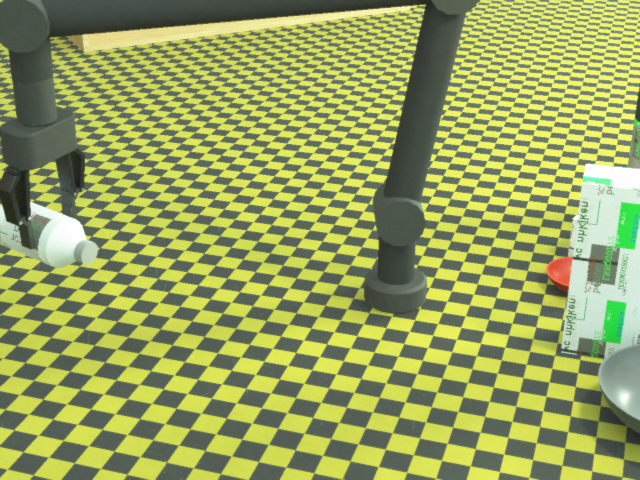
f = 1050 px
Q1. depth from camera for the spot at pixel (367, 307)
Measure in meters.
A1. 1.40

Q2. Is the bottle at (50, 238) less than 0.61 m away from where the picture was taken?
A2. no

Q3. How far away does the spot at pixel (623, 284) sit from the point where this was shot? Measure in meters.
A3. 1.24

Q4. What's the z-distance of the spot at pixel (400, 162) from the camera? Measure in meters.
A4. 1.31

